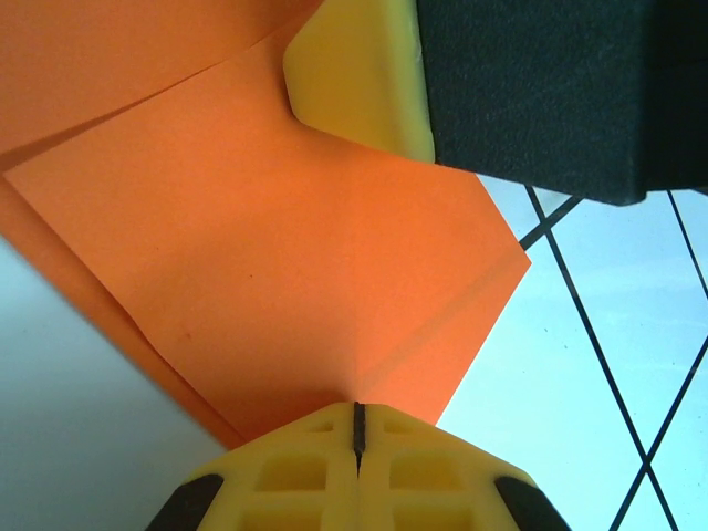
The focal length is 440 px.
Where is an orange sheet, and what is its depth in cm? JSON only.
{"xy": [301, 268], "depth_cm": 9.6}
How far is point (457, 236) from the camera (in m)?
0.123
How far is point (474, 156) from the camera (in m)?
0.072
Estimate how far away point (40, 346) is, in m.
0.070
